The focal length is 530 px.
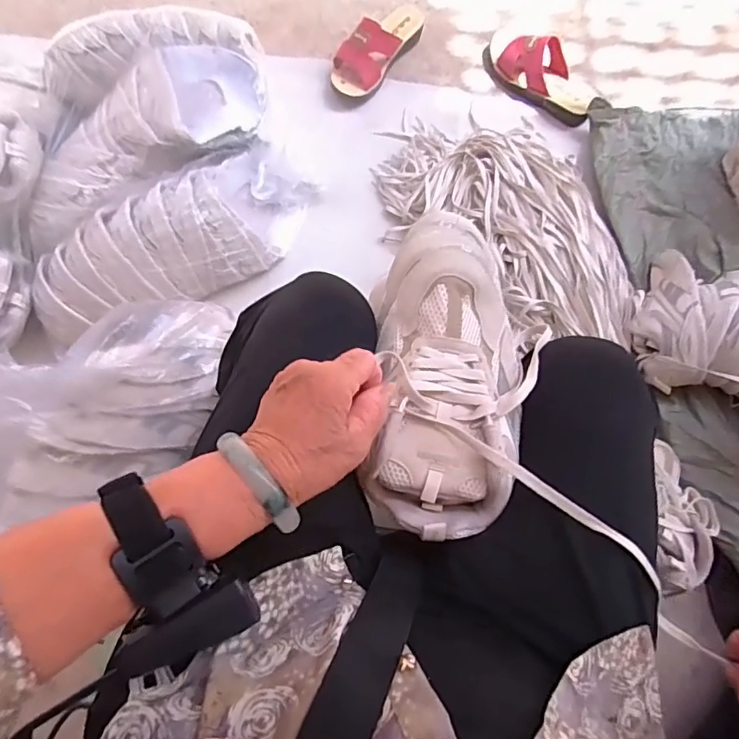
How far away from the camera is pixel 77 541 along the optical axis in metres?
0.243

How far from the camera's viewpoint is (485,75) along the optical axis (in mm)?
999

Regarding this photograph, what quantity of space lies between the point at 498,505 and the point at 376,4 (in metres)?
1.042

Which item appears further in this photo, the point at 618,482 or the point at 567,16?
the point at 567,16

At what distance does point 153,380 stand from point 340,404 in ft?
1.441

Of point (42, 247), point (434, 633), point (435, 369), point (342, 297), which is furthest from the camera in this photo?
point (42, 247)

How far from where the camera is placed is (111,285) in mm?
732

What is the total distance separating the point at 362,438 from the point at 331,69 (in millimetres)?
875

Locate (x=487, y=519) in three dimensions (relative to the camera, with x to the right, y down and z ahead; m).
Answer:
(0.089, 0.113, 0.398)

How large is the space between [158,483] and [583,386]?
0.383 meters

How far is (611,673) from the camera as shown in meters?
0.329

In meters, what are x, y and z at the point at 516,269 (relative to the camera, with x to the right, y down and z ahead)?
(0.222, -0.151, 0.802)

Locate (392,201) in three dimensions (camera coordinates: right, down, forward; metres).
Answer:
(0.039, -0.283, 0.894)

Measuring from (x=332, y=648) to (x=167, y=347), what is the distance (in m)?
0.503

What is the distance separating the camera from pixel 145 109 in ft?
2.448

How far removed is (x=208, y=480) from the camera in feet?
0.900

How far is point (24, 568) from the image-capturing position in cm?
23.0

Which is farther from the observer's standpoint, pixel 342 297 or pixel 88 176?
pixel 88 176

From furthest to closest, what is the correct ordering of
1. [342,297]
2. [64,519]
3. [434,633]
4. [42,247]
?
[42,247]
[342,297]
[434,633]
[64,519]

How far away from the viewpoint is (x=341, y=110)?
0.962m

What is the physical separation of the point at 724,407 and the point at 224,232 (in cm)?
80.1

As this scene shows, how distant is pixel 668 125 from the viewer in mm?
970

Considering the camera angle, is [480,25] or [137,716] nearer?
[137,716]
